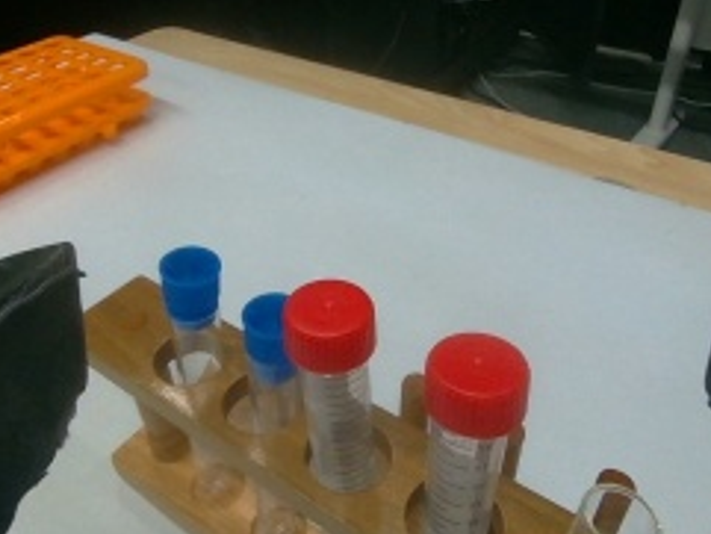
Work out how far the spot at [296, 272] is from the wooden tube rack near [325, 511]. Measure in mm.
208 mm
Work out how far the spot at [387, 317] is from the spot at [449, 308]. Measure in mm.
32 mm
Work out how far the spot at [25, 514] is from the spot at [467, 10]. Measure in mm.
1868 mm
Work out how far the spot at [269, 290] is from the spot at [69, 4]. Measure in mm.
1234 mm
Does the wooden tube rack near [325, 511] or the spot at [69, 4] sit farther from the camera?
the spot at [69, 4]
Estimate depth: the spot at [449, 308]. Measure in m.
0.332 m
